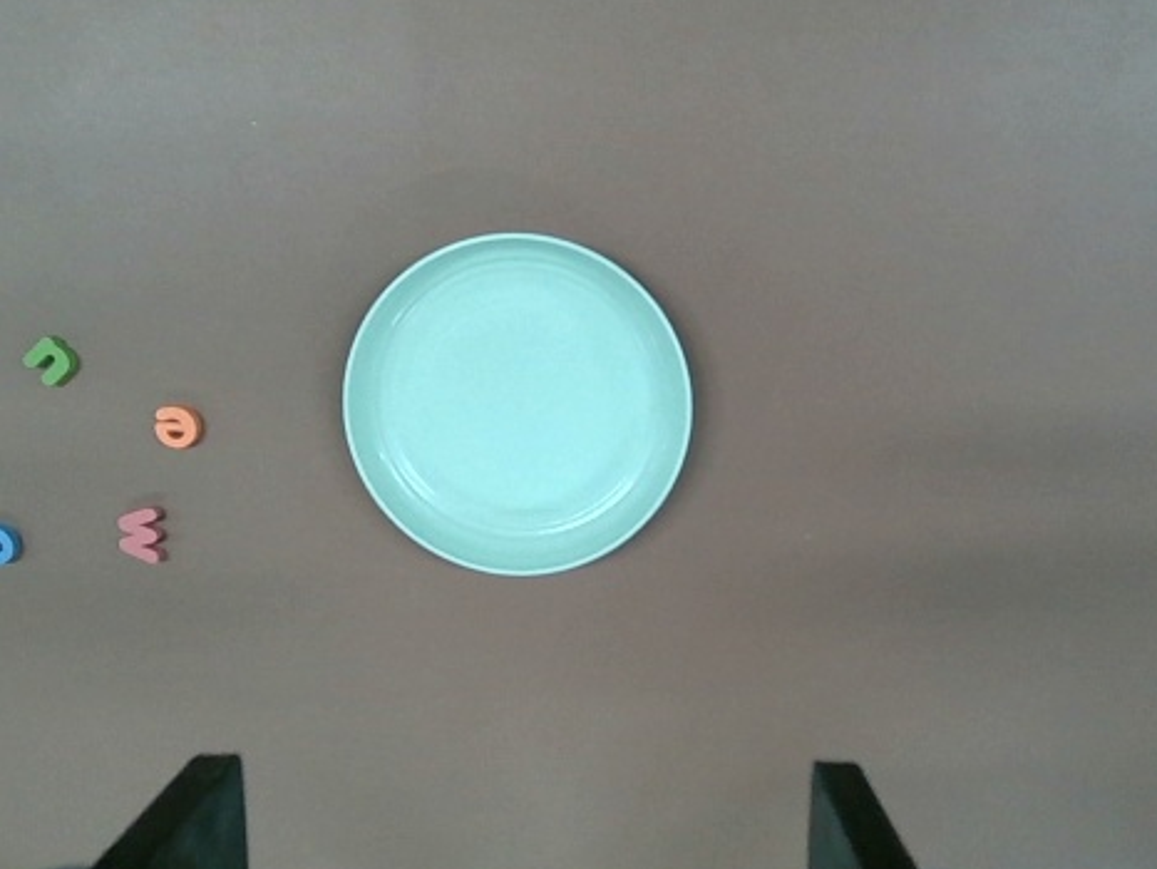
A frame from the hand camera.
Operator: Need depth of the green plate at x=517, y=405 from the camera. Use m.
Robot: Estimated at 0.564 meters.
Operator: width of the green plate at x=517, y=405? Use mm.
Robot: Close to 199 millimeters.
